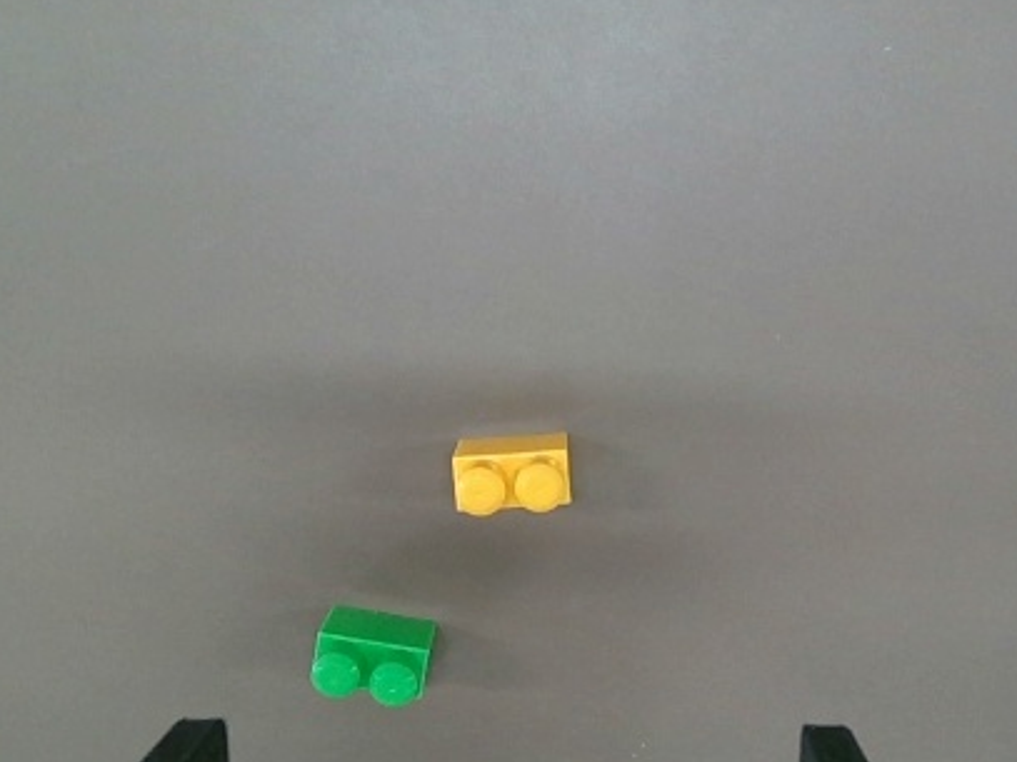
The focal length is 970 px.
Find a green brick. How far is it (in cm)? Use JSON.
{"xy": [368, 650], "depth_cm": 53.1}
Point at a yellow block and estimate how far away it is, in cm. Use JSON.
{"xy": [503, 470], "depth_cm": 51.3}
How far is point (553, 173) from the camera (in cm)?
52.6
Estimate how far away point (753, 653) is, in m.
0.585
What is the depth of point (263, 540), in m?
0.560
